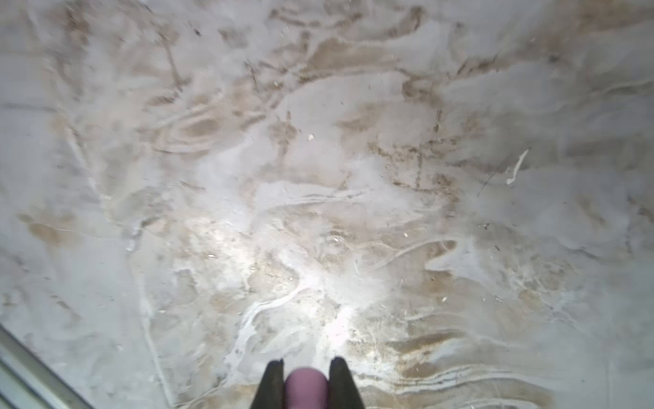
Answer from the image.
**Are the camera and pixel (196,269) separated by more than 10 cm? Write 1 for yes and 0 for no.**
1

**How much distance separates the camera from the grey-and-brown marbled desk at (303,134) in centimetres? Reply in plain English.**
Close to 18.8 cm.

**Can you tell how far the small lilac-pink bean-shaped plastic earbud at (305,404) is from the camera in centimetres? Reply in plain English.**
8.3 cm from the camera.

